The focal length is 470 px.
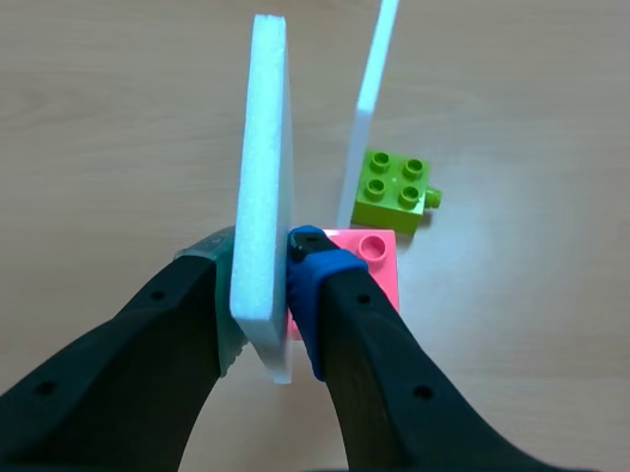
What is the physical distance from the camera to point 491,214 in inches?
10.03

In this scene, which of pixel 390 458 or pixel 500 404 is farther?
pixel 500 404

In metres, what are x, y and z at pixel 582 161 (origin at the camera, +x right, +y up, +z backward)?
(0.158, 0.044, -0.271)

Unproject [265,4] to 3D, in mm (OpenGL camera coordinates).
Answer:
(-36, 172, -344)

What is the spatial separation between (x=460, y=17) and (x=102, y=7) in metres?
0.258

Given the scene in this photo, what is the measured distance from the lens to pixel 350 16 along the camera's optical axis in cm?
33.7

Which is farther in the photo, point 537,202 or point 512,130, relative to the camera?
point 512,130

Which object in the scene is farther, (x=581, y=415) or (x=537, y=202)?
(x=537, y=202)

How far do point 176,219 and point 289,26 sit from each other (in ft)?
0.549

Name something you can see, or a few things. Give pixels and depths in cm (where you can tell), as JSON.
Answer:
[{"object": "pink brick", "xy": [371, 257]}, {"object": "green brick", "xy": [398, 188], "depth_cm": 22.8}]

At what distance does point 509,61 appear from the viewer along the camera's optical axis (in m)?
0.308

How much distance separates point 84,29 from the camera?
32.6cm

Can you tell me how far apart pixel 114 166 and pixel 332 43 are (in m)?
0.168

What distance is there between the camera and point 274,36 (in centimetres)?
9.5

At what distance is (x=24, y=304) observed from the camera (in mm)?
235

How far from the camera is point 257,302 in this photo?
82mm

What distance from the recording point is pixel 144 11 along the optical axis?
337mm

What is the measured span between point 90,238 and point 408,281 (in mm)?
171
